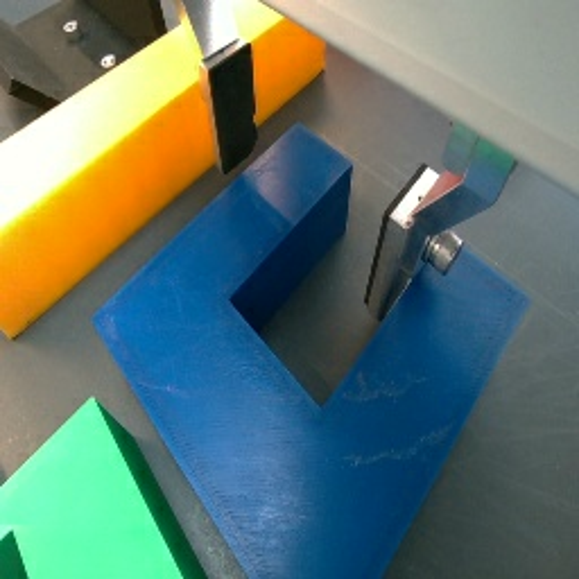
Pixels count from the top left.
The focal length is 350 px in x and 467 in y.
[request] distance from camera to the spot at (x=396, y=317)? Give it in m.
[reply] The spot at (x=396, y=317) is at a depth of 0.109m.
[request] Give me the depth of the spot at (x=419, y=200). Give it in m.
[reply] The depth at the spot at (x=419, y=200) is 0.109m.
[request] Guess how far the spot at (x=340, y=462) is from the lens. Give it in m.
[reply] The spot at (x=340, y=462) sits 0.092m from the camera.
[request] Which is the more faraway one, the spot at (x=412, y=546) or the spot at (x=392, y=182)?
[reply] Measured from the camera, the farther of the spot at (x=412, y=546) and the spot at (x=392, y=182) is the spot at (x=392, y=182).
[request] Give me the depth of the spot at (x=392, y=121). Give it in m.
[reply] The spot at (x=392, y=121) lies at roughly 0.195m from the camera.
[request] Estimate how far from the lens the spot at (x=100, y=37) is. Give it in m.
[reply] From where the picture was taken, the spot at (x=100, y=37) is about 0.238m away.
[request] What is the direct line distance between the spot at (x=340, y=462) and the spot at (x=396, y=317)? Give it in m.
[reply] The segment joining the spot at (x=340, y=462) and the spot at (x=396, y=317) has a length of 0.038m.
